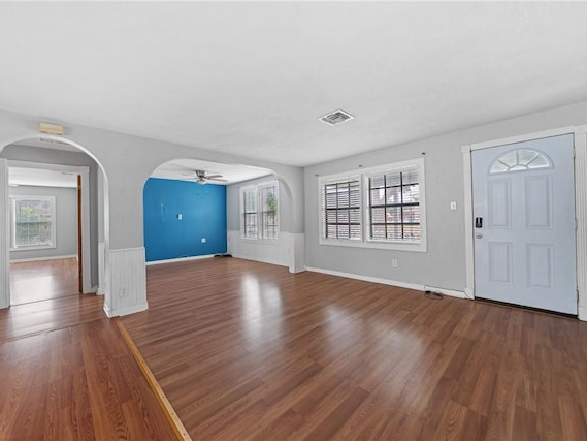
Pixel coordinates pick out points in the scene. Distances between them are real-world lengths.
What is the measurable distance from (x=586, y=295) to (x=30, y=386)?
5.49 meters

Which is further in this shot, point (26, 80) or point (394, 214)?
point (394, 214)

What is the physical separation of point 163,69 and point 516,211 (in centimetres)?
434

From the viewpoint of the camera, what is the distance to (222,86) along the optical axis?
7.53 feet

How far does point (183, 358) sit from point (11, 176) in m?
8.59

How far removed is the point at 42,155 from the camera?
411 cm

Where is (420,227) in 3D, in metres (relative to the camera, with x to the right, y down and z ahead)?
(2.14, 0.12, 4.14)

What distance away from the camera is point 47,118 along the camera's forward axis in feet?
9.38

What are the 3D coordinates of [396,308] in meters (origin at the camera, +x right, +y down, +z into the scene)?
(1.42, 1.21, 3.37)

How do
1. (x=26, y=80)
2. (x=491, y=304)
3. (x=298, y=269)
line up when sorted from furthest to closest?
(x=298, y=269) → (x=491, y=304) → (x=26, y=80)

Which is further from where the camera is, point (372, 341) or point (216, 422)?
point (372, 341)

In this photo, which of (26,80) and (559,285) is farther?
(559,285)

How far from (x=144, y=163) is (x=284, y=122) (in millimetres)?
2140

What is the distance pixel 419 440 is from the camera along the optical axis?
1.37 meters

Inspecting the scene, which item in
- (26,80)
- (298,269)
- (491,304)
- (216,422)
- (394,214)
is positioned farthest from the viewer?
(298,269)

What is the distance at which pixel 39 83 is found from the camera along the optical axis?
7.13ft

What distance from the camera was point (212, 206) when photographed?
28.1 ft

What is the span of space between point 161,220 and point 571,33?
8.34 meters

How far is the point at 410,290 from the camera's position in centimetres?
414

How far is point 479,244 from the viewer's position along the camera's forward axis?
139 inches

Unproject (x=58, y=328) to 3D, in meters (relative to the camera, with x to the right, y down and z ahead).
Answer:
(-2.84, 1.31, 2.96)

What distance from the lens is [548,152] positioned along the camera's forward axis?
9.92ft

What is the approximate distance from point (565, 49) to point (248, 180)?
7.07 metres
